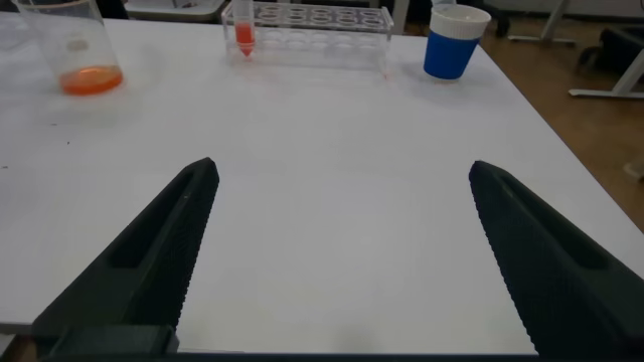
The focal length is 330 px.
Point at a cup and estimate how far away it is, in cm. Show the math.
Pixel: (459, 21)
Endpoints: (427, 38), (476, 45)
Apparent size = sqrt((476 - 427)**2 + (45 - 38)**2) = 49 px
Real size ~ 6.6 cm
Distance from the camera = focal length * real size / apparent size = 330 * 6.6 / 49 = 44.4 cm
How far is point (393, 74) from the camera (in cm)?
49.9
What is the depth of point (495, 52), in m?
2.473
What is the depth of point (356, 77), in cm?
48.6
